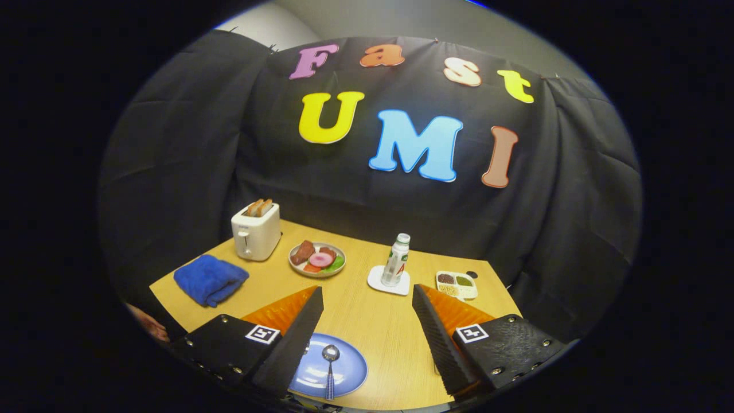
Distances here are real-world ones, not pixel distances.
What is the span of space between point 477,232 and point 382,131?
0.639 metres

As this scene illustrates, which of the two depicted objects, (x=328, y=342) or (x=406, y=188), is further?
(x=406, y=188)

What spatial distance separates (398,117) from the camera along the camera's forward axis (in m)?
0.649

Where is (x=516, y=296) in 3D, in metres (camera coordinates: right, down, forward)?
(0.733, 0.478, 0.639)

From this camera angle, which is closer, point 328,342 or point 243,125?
point 328,342

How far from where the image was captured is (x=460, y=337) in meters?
0.060

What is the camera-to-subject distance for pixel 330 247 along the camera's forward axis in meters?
0.725

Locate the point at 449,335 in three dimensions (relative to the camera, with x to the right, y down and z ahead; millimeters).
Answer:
(40, 71, 70)

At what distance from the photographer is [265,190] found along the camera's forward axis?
2.944 ft

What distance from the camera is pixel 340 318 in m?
0.410

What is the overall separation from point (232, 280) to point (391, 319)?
0.451 metres

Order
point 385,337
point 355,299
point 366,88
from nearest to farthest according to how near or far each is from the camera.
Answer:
point 385,337
point 355,299
point 366,88

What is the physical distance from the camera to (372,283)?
568 millimetres

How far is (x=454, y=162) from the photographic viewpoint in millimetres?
665

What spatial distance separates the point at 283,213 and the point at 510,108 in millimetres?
1255

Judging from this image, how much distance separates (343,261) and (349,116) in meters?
0.664

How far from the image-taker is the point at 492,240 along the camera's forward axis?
0.753 metres

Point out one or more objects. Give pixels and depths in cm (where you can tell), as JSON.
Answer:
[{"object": "spoon", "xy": [330, 356]}, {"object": "black cloth wall", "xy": [401, 212], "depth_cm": 78.0}, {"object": "blue plate", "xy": [350, 373]}]
